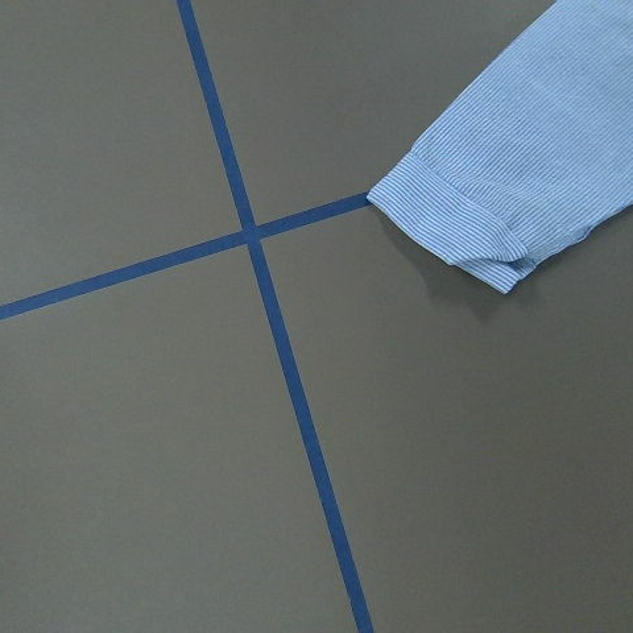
In this image, is the cuff narrower than 2 cm?
no
What is the distance between the camera and the cuff?
approximately 40.1 cm
Whats the length of the cuff
approximately 11.1 cm
